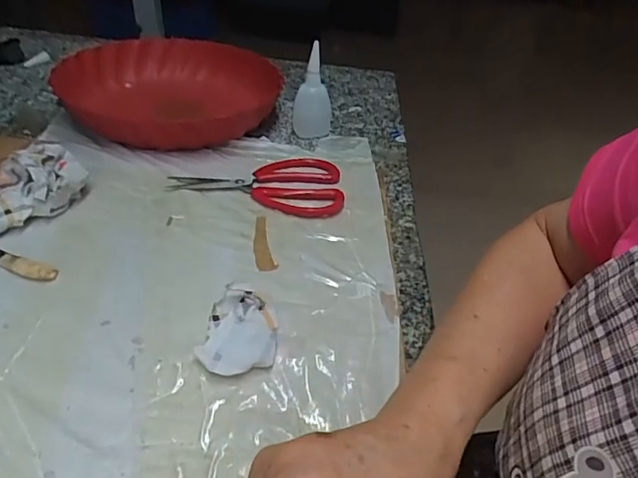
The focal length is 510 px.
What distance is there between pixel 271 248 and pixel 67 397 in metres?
0.183

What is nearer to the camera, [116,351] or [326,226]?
[116,351]

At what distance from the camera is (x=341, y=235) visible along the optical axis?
46.6 centimetres

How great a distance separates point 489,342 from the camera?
11.37 inches

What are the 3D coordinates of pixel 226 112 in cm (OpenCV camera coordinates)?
(-13.3, -18.6, 76.9)

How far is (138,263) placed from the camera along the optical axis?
0.421 metres

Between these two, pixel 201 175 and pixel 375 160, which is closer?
pixel 201 175

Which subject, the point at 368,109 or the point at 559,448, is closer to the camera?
the point at 559,448

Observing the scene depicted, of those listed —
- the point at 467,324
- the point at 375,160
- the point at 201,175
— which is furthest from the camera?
the point at 375,160

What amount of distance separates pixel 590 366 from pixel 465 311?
103 millimetres

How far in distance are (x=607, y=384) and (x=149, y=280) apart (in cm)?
32.6

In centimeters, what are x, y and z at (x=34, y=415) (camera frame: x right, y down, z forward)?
(-16.6, 10.4, 32.0)

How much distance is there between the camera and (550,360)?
0.773 feet

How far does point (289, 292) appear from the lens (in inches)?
15.96

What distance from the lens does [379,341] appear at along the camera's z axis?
0.374 meters

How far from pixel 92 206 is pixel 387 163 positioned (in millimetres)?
310

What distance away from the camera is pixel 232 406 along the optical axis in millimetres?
328

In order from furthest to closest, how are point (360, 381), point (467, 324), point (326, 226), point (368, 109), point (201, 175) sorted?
point (368, 109) > point (201, 175) > point (326, 226) > point (360, 381) > point (467, 324)

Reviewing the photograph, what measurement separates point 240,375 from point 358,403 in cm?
7.9

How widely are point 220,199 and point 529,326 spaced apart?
0.310 meters

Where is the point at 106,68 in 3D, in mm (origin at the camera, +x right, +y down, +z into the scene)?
(-271, -220, 695)

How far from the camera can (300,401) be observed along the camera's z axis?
1.089ft

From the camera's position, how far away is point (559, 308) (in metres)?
0.260
